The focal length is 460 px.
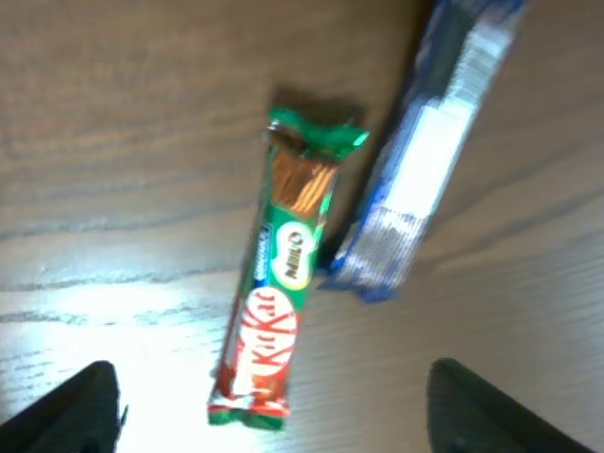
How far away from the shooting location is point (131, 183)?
188mm

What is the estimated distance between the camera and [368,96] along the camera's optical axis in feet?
0.63

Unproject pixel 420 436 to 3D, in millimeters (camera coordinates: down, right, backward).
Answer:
(110, 62, -245)

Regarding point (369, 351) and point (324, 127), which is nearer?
point (324, 127)

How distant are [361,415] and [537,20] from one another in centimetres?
19.6

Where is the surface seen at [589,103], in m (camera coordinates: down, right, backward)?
(-0.054, 0.124, -0.209)

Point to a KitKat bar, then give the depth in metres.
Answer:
(279, 292), 0.189 metres

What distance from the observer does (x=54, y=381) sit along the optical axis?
8.12 inches

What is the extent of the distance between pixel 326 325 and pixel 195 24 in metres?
0.14

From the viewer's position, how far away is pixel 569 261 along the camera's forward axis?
229 mm

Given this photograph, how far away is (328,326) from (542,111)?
134 millimetres

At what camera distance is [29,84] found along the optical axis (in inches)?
6.75

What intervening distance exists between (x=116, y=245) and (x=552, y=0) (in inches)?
8.16

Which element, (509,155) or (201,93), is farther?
(509,155)

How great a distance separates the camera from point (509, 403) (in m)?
0.07

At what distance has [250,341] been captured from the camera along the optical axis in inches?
7.61

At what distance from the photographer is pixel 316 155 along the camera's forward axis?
0.19m
